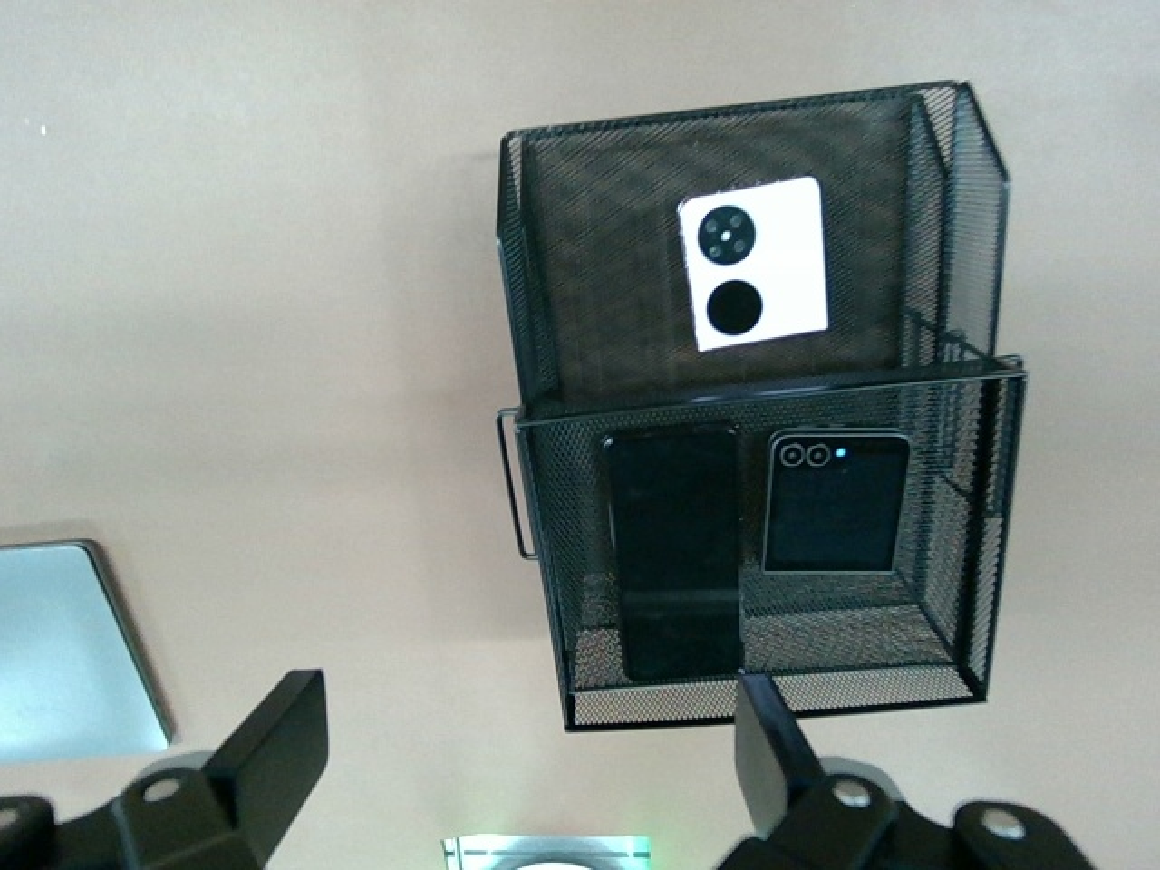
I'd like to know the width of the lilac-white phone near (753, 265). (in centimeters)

7.5 centimetres

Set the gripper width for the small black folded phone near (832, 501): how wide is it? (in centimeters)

7.0 centimetres

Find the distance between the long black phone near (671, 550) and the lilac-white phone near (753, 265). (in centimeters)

16.3 centimetres

